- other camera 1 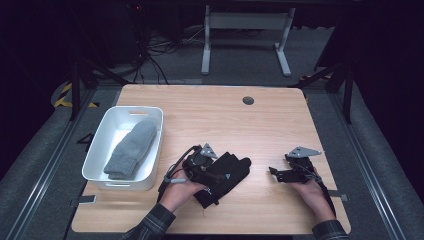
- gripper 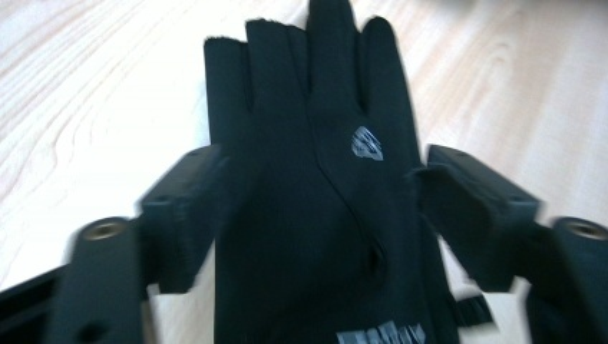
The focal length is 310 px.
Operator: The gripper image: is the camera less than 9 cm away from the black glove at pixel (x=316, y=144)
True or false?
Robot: False.
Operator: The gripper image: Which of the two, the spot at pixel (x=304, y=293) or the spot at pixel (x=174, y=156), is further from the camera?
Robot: The spot at pixel (x=174, y=156).
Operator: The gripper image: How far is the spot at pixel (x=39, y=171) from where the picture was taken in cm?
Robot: About 14.1 cm.
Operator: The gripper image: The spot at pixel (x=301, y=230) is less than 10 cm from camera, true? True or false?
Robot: False.
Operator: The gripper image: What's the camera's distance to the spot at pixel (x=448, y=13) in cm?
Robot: About 20.9 cm.
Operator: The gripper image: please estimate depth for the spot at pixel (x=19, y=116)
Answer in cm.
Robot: About 14.9 cm.
